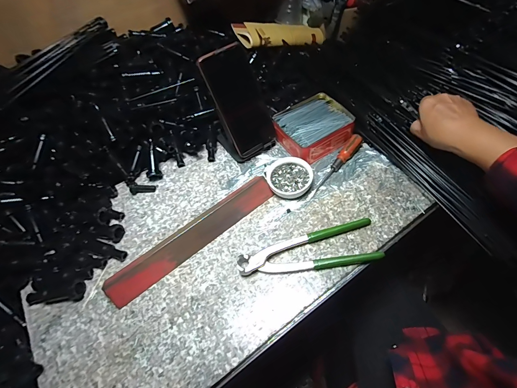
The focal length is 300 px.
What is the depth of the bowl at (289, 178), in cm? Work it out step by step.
Edge pixels: (264, 176), (313, 176)
Physical size parallel to the image plane ≈ 8.1 cm
Size in the image = 313 - 264 = 49 px
Depth = focal length × physical size / size in the image = 300 × 8.1 / 49 = 49.6 cm
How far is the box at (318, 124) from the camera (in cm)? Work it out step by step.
Edge pixels: (280, 145), (347, 110)
Physical size parallel to the image plane ≈ 13.7 cm
Size in the image = √((347 - 280)² + (145 - 110)²) = 76 px
Depth = focal length × physical size / size in the image = 300 × 13.7 / 76 = 54.1 cm
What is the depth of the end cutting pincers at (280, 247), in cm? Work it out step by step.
Edge pixels: (238, 257), (371, 223)
Physical size parallel to the image plane ≈ 19.2 cm
Size in the image = √((371 - 238)² + (257 - 223)²) = 137 px
Depth = focal length × physical size / size in the image = 300 × 19.2 / 137 = 42.0 cm
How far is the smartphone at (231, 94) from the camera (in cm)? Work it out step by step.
Edge pixels: (217, 49), (259, 153)
Physical size parallel to the image plane ≈ 18.1 cm
Size in the image = √((259 - 217)² + (153 - 49)²) = 112 px
Depth = focal length × physical size / size in the image = 300 × 18.1 / 112 = 48.5 cm
